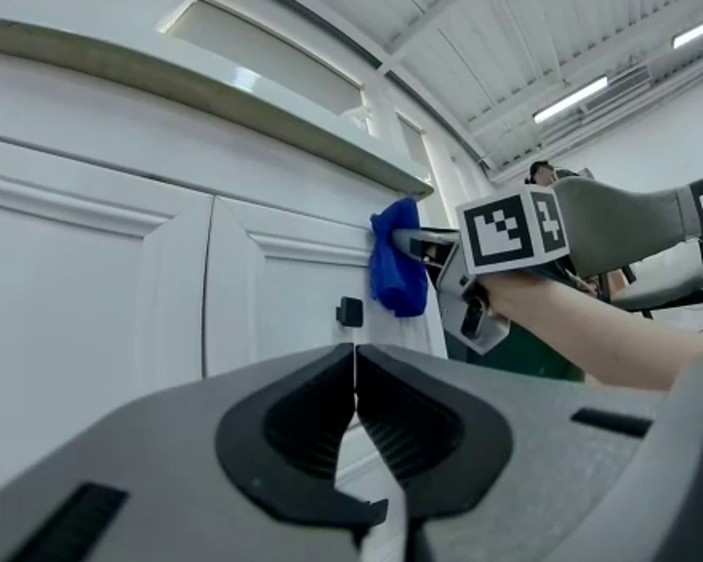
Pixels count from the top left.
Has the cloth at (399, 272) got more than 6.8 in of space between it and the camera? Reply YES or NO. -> YES
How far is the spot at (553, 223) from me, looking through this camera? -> approx. 6.7 in
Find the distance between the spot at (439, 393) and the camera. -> approx. 2.3 in
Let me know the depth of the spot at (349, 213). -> approx. 12.2 in
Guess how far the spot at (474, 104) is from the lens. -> approx. 93.8 in
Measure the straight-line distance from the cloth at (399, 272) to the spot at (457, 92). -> approx. 123.3 in
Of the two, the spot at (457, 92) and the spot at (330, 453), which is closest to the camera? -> the spot at (330, 453)
